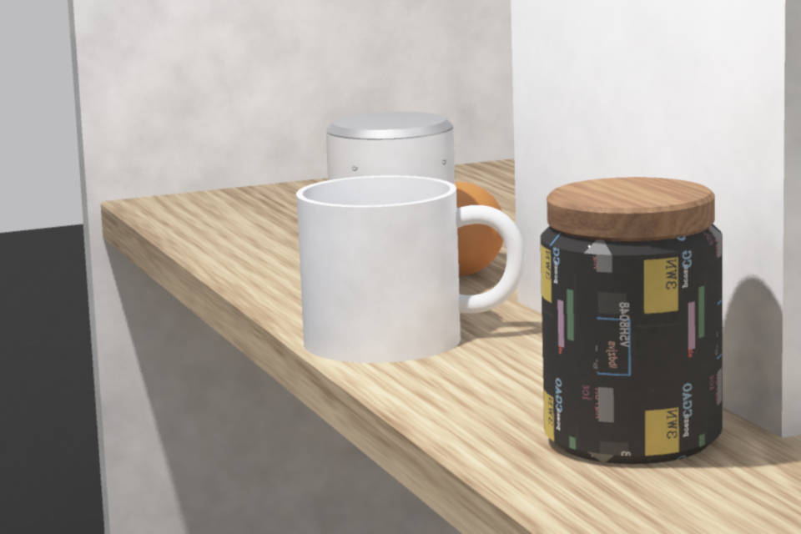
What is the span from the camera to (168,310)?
5.333ft

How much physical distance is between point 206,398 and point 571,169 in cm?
57.6

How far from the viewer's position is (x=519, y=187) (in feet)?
4.02

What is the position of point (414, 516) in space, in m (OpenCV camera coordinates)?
(0.011, 0.206, 1.738)

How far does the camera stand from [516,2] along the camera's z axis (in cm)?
119.9

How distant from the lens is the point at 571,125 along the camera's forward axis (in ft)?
3.77

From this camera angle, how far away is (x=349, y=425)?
3.553 ft

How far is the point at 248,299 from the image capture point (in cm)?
127.3

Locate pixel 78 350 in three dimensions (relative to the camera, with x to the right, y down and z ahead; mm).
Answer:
(-665, 171, 4337)

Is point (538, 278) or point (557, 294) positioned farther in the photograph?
point (538, 278)

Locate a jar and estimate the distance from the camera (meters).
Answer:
(632, 319), 0.925 meters

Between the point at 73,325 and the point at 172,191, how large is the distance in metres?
2.98

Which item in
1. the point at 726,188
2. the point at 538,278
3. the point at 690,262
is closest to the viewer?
the point at 690,262

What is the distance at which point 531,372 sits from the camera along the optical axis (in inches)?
43.15

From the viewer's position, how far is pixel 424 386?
107.7cm

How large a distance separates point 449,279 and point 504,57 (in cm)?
57.7

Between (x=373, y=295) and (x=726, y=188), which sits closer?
(x=726, y=188)

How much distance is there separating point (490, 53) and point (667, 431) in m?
0.78
